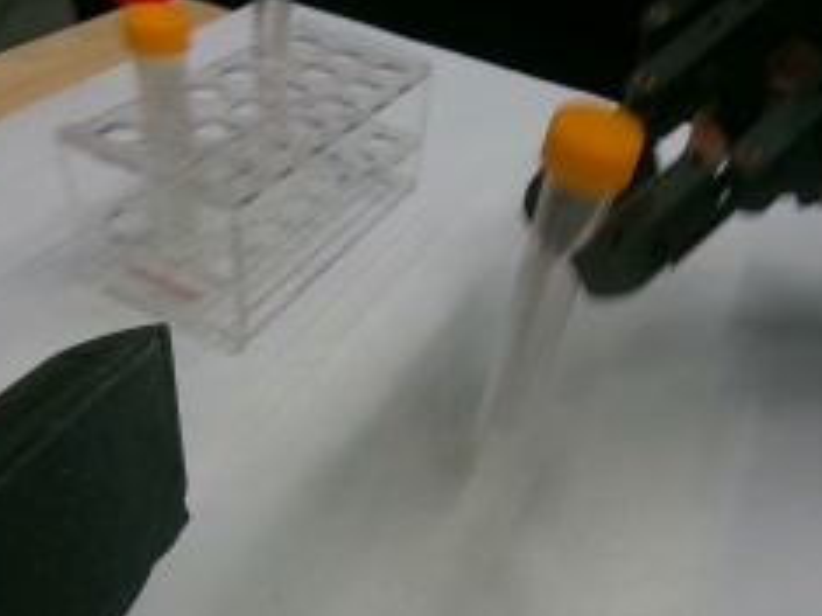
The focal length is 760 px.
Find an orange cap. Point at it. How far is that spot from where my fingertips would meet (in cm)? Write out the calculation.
Where the fingertips would meet: at (533, 380), depth ≈ 11.4 cm
Orange cap: at (596, 134), depth ≈ 16.3 cm
Ahead = object depth − fingertip depth = 16.3 − 11.4 = 4.9 cm
Right of the fingertips ≈ 1.8 cm
Down from the fingertips ≈ -4.9 cm
Distance = √(ahead² + right² + down²) = √(4.9² + 1.8² + (-4.9)²) = 7.2 cm
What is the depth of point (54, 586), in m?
0.066
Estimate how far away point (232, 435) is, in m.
0.276
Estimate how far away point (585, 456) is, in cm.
29.2
